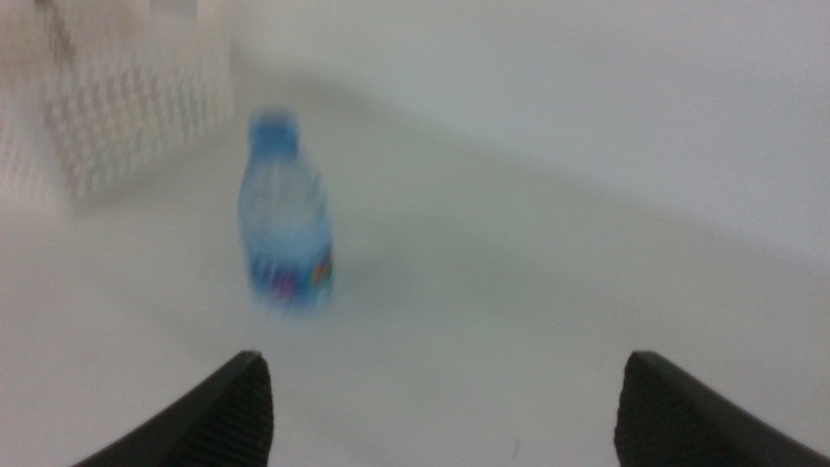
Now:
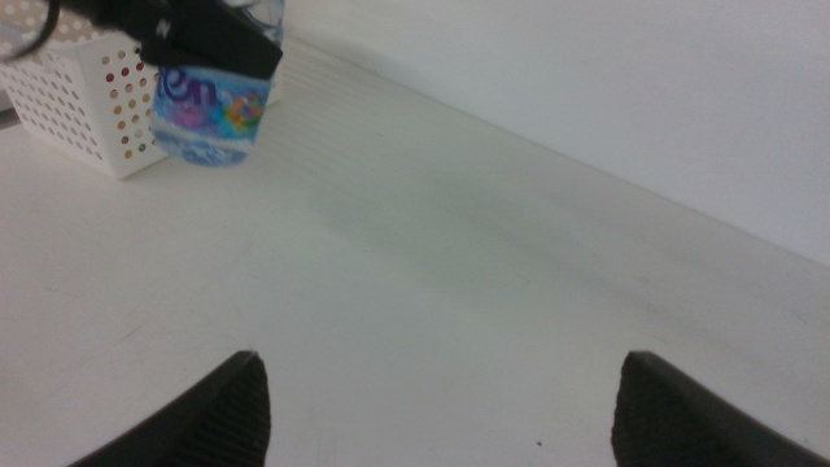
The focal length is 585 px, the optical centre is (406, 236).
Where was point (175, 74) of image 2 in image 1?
moved
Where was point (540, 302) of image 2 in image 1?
[508, 316]
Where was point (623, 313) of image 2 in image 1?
[592, 322]
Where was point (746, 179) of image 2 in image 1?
[708, 181]
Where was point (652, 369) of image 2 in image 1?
on the gripper
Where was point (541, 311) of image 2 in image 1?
[509, 325]
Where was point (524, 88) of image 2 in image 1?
[484, 96]
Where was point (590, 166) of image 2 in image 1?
[554, 173]
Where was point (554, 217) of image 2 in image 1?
[519, 226]
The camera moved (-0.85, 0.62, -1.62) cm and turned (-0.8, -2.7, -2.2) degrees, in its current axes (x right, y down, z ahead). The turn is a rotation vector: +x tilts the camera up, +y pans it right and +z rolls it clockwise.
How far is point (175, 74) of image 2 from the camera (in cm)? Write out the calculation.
In image 1: it moved, so can't triangulate
Depth ≈ 31.6 cm
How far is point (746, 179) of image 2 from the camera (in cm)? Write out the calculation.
In image 1: (708, 181)
Lens distortion: small
With the camera's turn undone = (708, 181) rotated by (0.8, 2.7, 2.2) degrees = (746, 184)
Disparity in y = 184 - 179 = 5 px, too small to triangulate
Depth ≈ 55.3 cm
